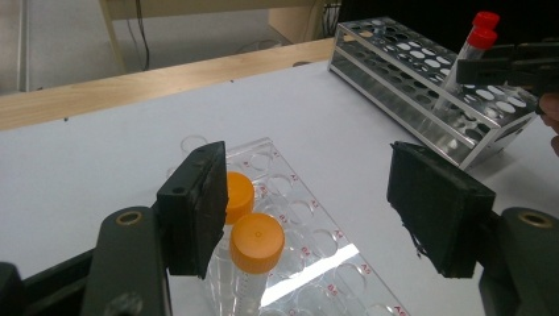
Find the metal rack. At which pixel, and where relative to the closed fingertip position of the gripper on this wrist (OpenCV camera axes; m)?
(422, 73), offset (0.153, -0.102, 0.209)

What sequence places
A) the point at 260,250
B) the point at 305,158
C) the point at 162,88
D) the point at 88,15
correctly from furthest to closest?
the point at 88,15, the point at 162,88, the point at 305,158, the point at 260,250

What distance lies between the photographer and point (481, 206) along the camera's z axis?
0.226 feet

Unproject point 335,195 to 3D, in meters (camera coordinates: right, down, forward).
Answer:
(0.056, 0.037, 0.276)

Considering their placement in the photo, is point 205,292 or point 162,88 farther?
point 162,88

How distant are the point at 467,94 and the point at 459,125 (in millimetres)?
34

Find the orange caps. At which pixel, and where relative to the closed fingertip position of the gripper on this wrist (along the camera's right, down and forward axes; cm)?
(257, 235), offset (-1.8, 2.2, -0.7)

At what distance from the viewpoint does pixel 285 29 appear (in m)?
2.091

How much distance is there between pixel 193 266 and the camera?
7.3 centimetres

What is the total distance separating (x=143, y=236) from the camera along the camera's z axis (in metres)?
0.062

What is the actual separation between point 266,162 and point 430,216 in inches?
5.14

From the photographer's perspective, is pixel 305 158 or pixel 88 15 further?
pixel 88 15

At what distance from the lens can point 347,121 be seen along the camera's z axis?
1.184 feet

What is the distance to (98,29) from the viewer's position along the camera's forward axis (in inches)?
75.43

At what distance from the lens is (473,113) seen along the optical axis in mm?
280

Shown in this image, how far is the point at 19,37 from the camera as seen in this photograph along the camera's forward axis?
171.0cm

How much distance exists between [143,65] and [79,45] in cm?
50.9

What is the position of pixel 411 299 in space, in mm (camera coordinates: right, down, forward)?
(102, 108, 215)

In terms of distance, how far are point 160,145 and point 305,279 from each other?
0.698 ft
